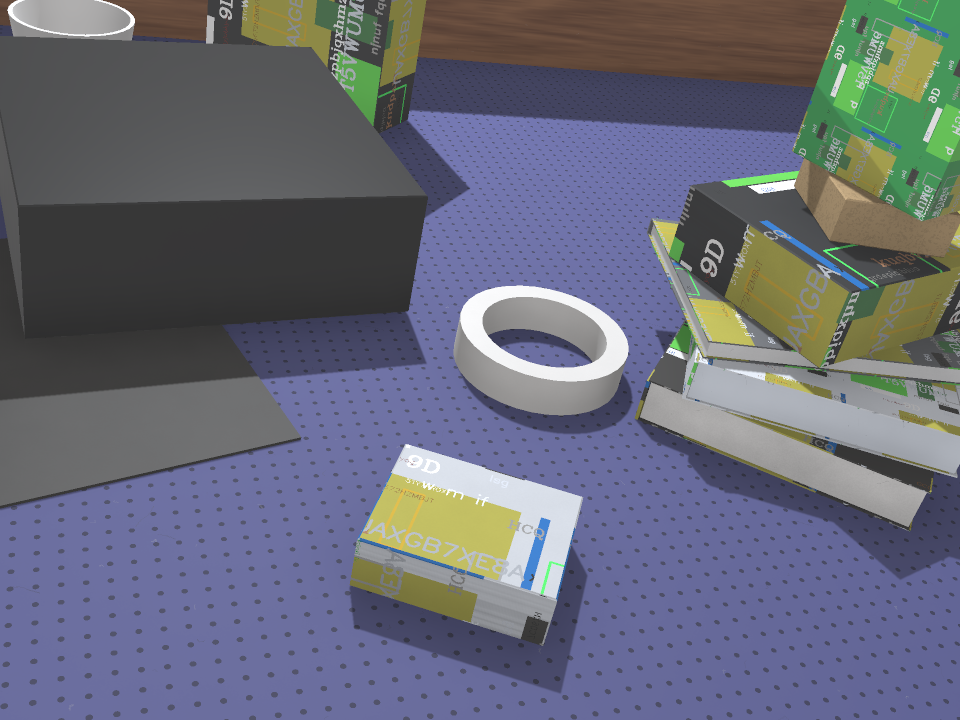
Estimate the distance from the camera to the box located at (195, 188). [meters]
0.597 metres

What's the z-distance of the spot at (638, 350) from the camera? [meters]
0.703 metres

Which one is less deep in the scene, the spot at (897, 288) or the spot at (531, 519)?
the spot at (531, 519)

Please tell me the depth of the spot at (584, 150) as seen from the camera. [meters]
0.965 metres

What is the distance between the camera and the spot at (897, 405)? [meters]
0.599 metres

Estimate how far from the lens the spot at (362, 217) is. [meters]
0.633 metres

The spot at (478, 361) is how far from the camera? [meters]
0.627 metres

